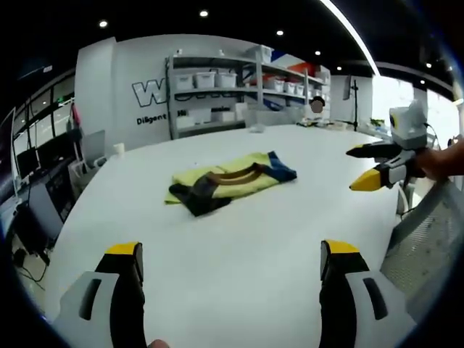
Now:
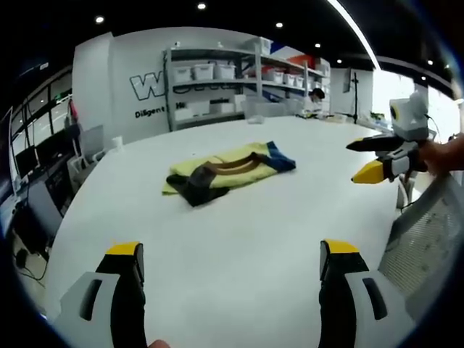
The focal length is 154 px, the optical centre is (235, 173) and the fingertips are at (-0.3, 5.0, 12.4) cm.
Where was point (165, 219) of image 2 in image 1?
[168, 228]
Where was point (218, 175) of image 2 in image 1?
[220, 185]
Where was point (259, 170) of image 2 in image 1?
[261, 181]
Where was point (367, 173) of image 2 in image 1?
[365, 181]
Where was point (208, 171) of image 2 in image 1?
[210, 181]
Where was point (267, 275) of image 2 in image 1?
[269, 281]
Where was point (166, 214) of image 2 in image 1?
[168, 222]
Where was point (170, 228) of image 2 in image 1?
[173, 237]
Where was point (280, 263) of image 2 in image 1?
[282, 269]
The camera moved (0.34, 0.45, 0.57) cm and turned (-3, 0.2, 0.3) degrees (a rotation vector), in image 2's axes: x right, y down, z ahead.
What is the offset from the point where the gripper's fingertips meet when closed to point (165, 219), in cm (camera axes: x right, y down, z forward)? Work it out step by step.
Match in image 1: (168, 228)
Lens distortion: too large to triangulate
Estimated depth ≈ 25.1 cm
Right of the camera ≈ -12.6 cm
Down from the camera ≈ 8.3 cm
From the fingertips = (right, down, depth) - fingertips = (-12.6, 8.3, 25.1) - (-0.3, 5.0, 12.4) = (-12.3, 3.3, 12.7) cm
Between the fingers? no
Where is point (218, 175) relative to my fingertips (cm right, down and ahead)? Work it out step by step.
Match in image 1: (220, 185)
Lens distortion: small
Corrected for the turn = (220, 185) rotated by (3, -0.2, -0.3) degrees = (220, 177)
Disparity in x = 220 - 218 = 2 px, too small to triangulate
Estimated depth ≈ 34.2 cm
Right of the camera ≈ -3.7 cm
Down from the camera ≈ 0.3 cm
From the fingertips = (right, down, depth) - fingertips = (-3.7, 0.3, 34.2) - (-0.3, 5.0, 12.4) = (-3.4, -4.7, 21.8) cm
Between the fingers? no
